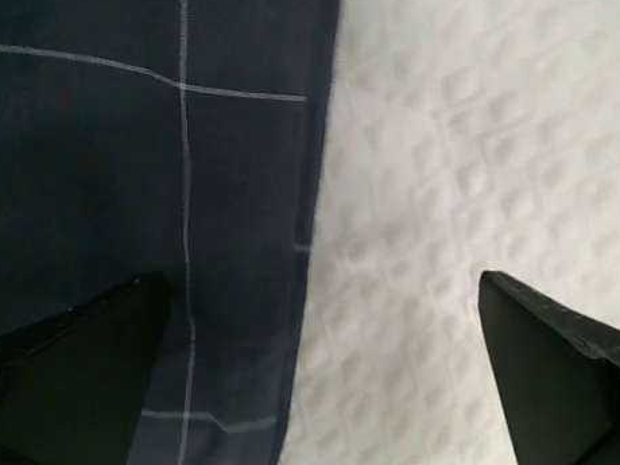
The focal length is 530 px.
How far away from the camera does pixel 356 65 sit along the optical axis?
0.162 metres

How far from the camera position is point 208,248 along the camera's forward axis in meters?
0.160

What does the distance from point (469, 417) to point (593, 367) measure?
0.116 meters

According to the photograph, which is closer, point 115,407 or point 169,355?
point 115,407

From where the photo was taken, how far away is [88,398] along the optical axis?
4.28 inches

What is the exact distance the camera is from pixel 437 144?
0.173m

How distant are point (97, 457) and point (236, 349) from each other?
0.206 ft

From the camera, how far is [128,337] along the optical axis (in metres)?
0.129

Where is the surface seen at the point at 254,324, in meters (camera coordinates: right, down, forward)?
(-0.018, 0.029, 0.170)

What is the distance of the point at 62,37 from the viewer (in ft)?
0.448

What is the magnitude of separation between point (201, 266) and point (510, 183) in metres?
0.107

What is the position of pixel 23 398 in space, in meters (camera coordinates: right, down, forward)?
(-0.046, 0.027, 0.087)

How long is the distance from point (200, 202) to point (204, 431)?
7.7 centimetres

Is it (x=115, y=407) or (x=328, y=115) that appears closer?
(x=115, y=407)

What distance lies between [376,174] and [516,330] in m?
0.073

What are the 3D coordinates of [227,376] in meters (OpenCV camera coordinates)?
(-0.027, 0.047, 0.173)

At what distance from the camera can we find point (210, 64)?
148 mm

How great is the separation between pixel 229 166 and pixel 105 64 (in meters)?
0.042

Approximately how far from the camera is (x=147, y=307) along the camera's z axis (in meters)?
0.141

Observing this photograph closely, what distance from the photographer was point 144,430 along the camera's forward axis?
0.169 m
